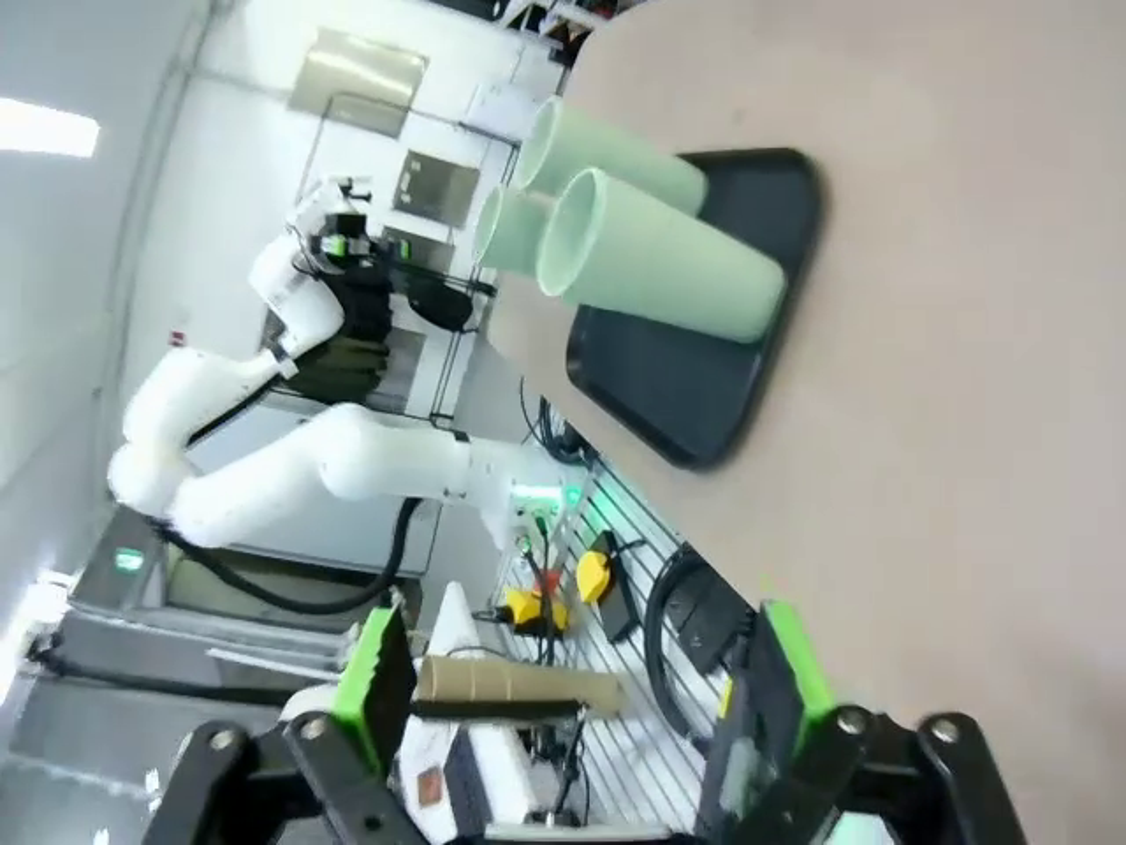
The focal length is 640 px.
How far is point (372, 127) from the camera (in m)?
3.765
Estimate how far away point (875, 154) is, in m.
0.363
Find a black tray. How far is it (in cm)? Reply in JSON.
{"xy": [687, 388], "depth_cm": 52.3}
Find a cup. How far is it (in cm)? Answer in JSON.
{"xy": [620, 250], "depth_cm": 36.4}
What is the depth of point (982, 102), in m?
0.282
